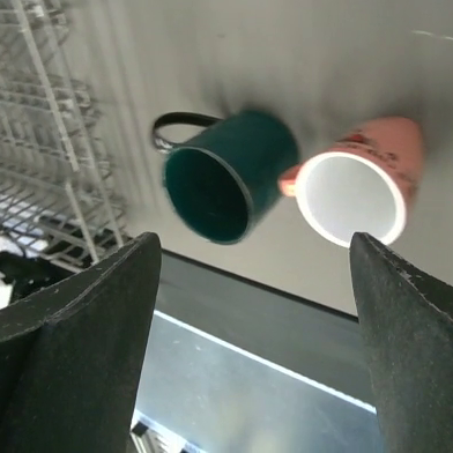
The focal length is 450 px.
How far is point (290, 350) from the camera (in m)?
0.531
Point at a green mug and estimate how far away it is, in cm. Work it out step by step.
Position in the image: (234, 157)
Edge pixels: (224, 119), (226, 243)
Apparent size = √((226 - 224)² + (243 - 119)²) = 124 px
Real size ≈ 10.0 cm
Distance from the camera = focal length · real size / apparent size = 450 · 10.0 / 124 = 36.3 cm
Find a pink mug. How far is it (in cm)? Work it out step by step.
Position in the image: (354, 187)
Edge pixels: (310, 224), (422, 155)
Apparent size = √((422 - 310)² + (224 - 155)²) = 132 px
Real size ≈ 8.7 cm
Distance from the camera = focal length · real size / apparent size = 450 · 8.7 / 132 = 29.7 cm
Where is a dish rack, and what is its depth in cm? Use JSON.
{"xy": [5, 153], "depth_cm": 67.8}
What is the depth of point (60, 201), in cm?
64.9
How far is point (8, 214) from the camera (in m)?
0.645
